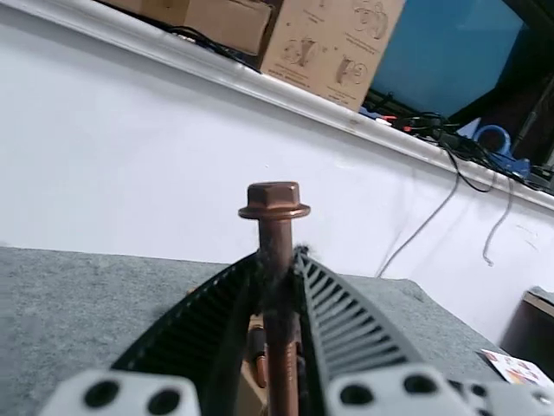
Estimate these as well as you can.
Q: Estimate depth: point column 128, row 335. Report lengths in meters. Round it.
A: 0.36 meters.
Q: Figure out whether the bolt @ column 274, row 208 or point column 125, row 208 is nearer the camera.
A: The bolt @ column 274, row 208.
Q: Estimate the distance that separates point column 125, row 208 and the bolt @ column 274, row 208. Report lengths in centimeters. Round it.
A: 39 centimeters.
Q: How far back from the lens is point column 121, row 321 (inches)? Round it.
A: 15 inches.
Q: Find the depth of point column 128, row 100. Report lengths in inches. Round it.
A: 17 inches.
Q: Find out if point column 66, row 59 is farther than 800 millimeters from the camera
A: No.
